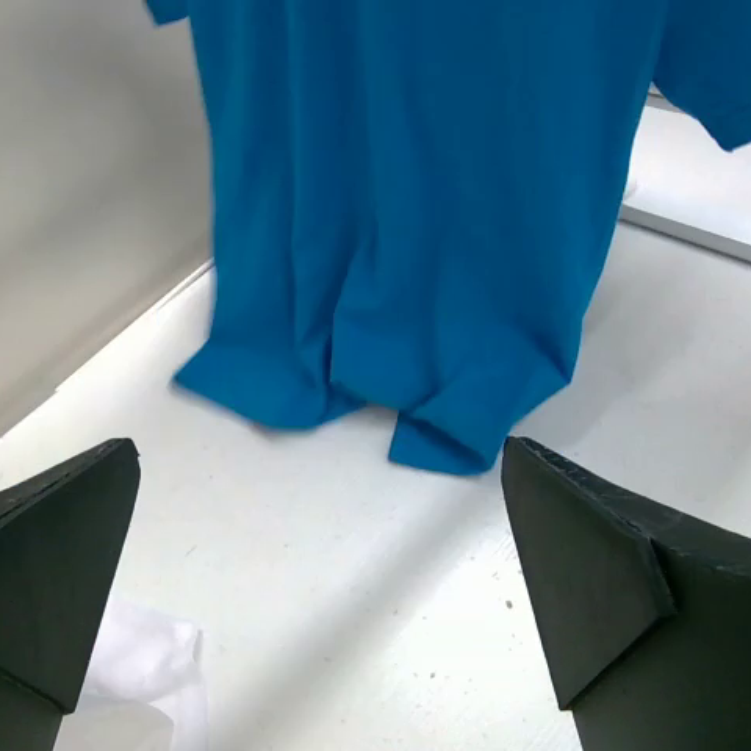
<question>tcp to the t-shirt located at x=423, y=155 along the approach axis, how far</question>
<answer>27.7 centimetres</answer>
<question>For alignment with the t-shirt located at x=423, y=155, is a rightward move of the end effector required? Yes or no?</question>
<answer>yes</answer>
